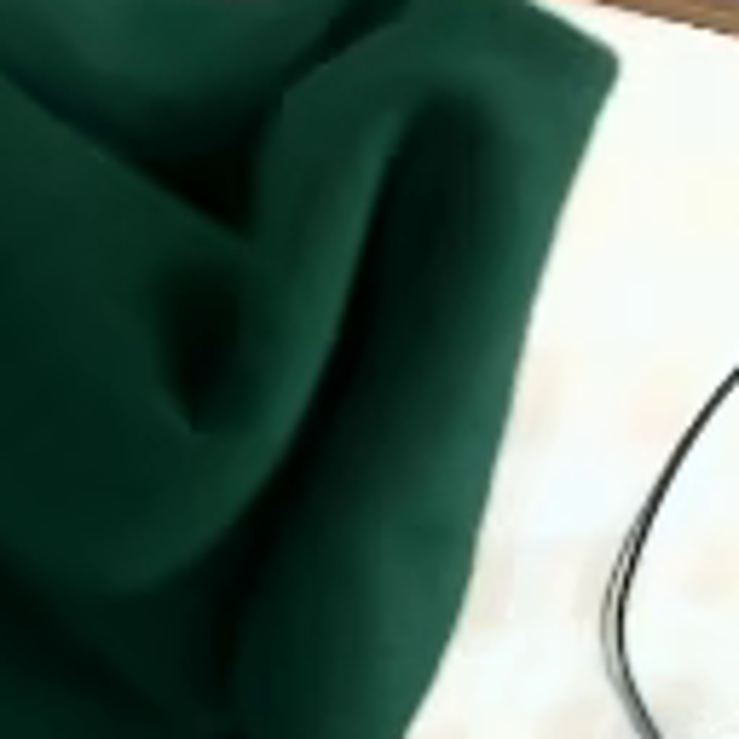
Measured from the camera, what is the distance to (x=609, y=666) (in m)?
0.565

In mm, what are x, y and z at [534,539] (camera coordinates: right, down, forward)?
(64, 66, 512)

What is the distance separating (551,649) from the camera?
0.535 meters

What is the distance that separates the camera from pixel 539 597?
523 mm

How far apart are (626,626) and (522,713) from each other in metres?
0.064

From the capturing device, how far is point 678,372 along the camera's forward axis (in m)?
0.544

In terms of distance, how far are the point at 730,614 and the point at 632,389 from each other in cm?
15.0

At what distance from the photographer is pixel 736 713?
0.639 metres

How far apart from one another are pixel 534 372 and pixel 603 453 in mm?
59

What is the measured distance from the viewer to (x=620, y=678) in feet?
1.880

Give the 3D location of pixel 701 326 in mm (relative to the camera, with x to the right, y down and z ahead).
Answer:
(133, -17, 546)

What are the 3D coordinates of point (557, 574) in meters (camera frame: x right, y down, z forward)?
(0.075, 0.082, 0.527)

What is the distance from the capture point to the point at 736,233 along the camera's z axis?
54.6cm

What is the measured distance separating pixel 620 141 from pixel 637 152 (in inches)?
0.45

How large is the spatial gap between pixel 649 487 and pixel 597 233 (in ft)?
0.388

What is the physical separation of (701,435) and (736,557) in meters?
0.074

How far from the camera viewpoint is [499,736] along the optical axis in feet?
1.730

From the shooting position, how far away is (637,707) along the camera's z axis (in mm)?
587
